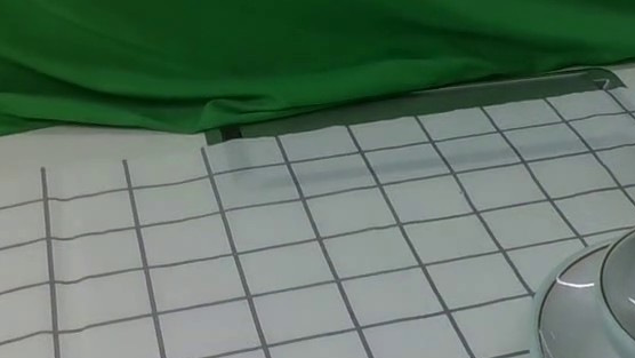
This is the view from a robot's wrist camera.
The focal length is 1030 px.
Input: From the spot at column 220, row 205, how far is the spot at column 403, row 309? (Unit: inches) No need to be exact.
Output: 5
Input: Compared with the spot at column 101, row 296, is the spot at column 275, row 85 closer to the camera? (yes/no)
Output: no
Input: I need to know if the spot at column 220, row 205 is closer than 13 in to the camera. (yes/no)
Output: no
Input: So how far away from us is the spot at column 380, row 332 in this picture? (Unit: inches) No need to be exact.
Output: 20
